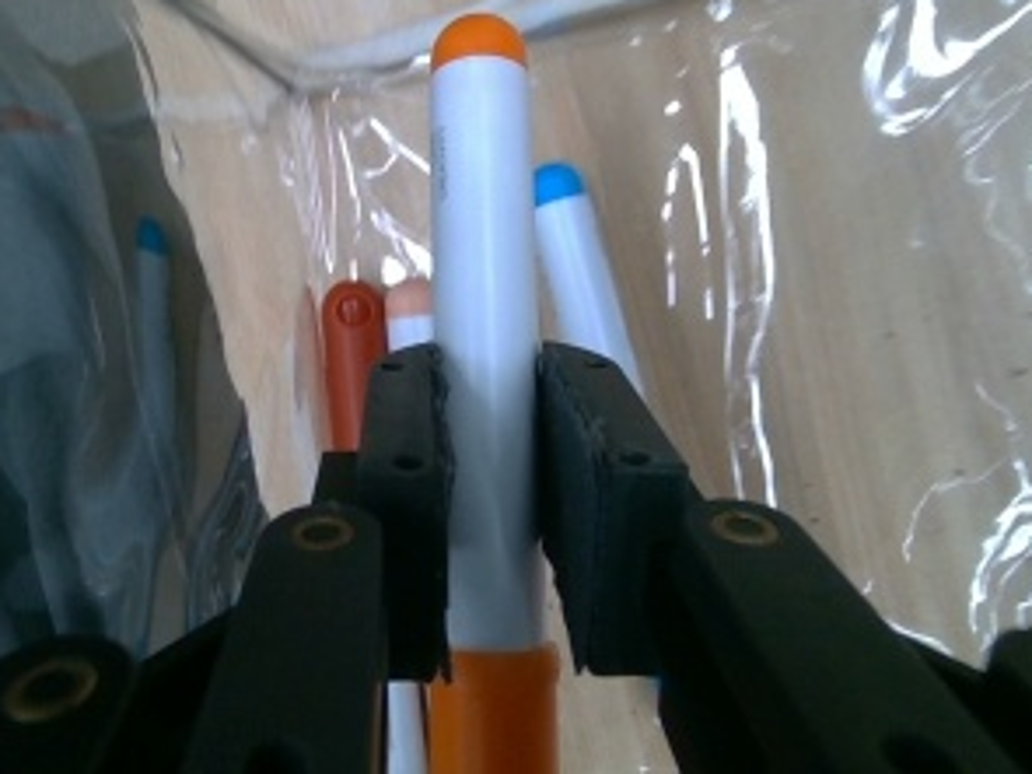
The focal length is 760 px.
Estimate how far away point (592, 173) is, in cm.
18.5
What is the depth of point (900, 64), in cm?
16.8
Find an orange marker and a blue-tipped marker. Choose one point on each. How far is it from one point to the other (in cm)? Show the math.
Orange marker: pixel (351, 344), depth ≈ 18.5 cm
Blue-tipped marker: pixel (571, 264), depth ≈ 17.5 cm
Gap across the image ≈ 5.5 cm
Depth gap = 18.5 − 17.5 = 1.0 cm
Total distance = √(gap across the image² + depth gap²) = √(5.5² + 1.0²) = 5.6 cm
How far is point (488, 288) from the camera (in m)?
0.116
